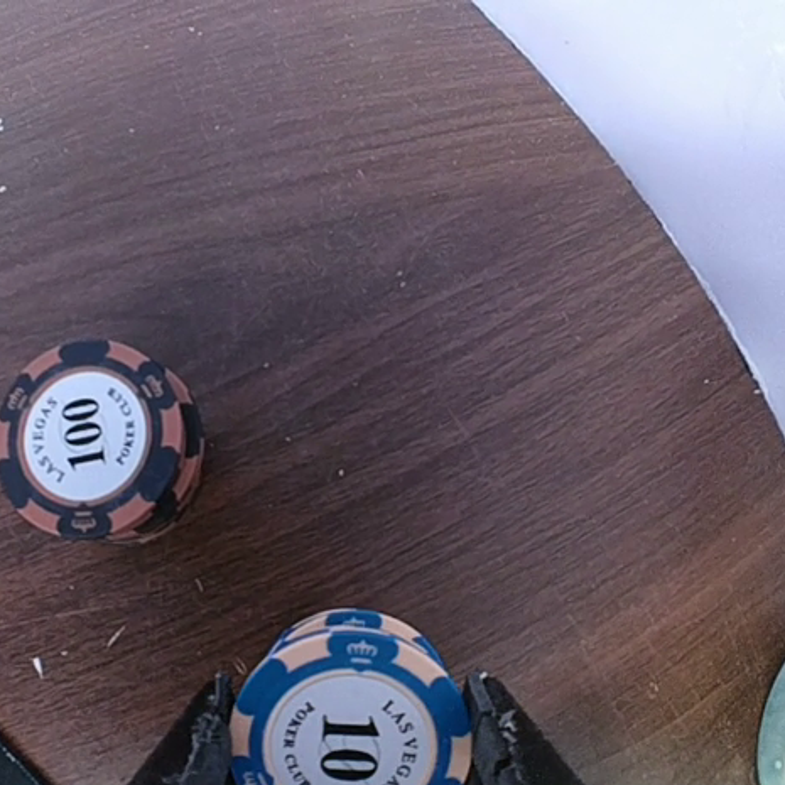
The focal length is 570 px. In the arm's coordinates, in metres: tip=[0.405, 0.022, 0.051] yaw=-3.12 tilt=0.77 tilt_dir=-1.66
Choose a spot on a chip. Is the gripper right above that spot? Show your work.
Chip: pixel (348, 718)
Where the gripper would land: (353, 708)
Error right in the picture ≈ -0.002 m
Error up in the picture ≈ 0.001 m
Picture right, in the arm's axes = (cos(yaw), sin(yaw)) = (cos(-3.12), sin(-3.12)) = (-1.000, -0.022)
Picture up, in the arm's axes = (-sin(yaw), cos(yaw)) = (0.022, -1.000)
Move = error right × picture right + error up × picture up = -0.002 × (-1.000, -0.022) + 0.001 × (0.022, -1.000) = (0.002, -0.001) m
Target = tip + move = (0.405, 0.022) + (0.002, -0.001) = (0.407, 0.021) m
Length of the move = √(0.002² + (-0.001)²) = 0.002 m
Lined up (within 0.02 m)? 0.002 < 0.02, so yes
